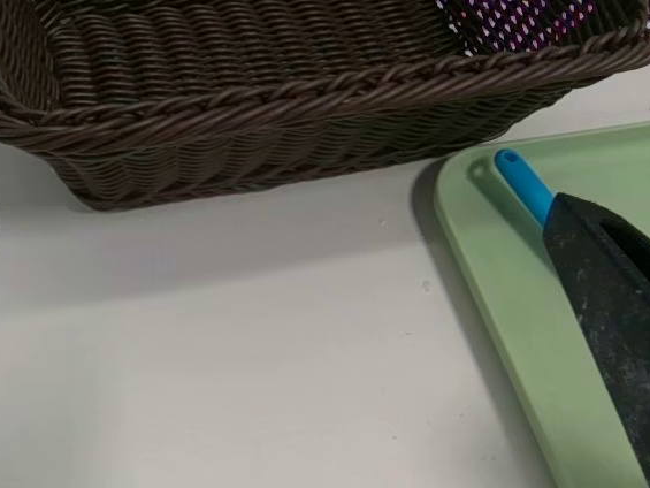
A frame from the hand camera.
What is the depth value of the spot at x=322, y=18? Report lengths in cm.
43.3 centimetres
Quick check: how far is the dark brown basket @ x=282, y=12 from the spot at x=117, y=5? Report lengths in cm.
9.6 centimetres
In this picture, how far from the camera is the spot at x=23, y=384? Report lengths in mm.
299 millimetres
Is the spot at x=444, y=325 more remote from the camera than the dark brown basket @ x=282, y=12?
No
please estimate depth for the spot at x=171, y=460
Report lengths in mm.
294 millimetres
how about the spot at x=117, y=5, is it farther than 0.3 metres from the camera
Yes
